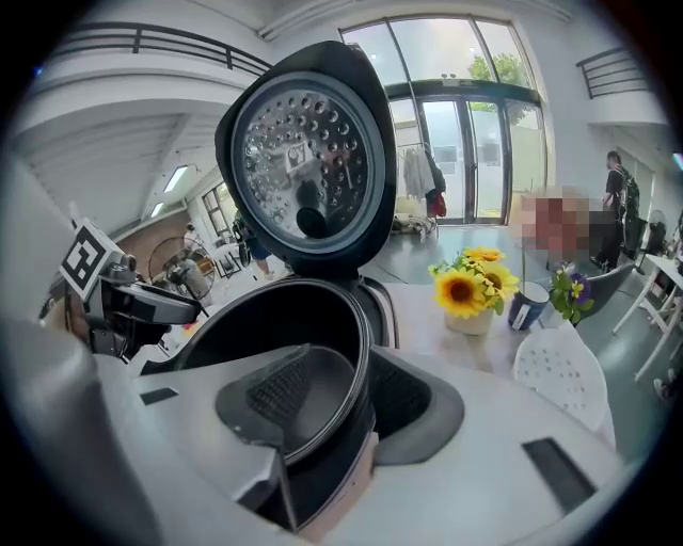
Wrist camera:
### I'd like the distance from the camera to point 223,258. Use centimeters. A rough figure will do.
It's roughly 382 centimeters from the lens.

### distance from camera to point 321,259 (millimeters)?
The camera is 234 millimeters from point 321,259.

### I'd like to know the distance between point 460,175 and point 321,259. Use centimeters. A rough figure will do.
It comes to 342 centimeters.

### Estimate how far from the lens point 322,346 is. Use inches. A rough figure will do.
About 11 inches from the camera.

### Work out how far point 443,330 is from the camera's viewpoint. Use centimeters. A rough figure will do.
Point 443,330 sits about 31 centimeters away.

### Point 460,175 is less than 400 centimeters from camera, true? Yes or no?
Yes

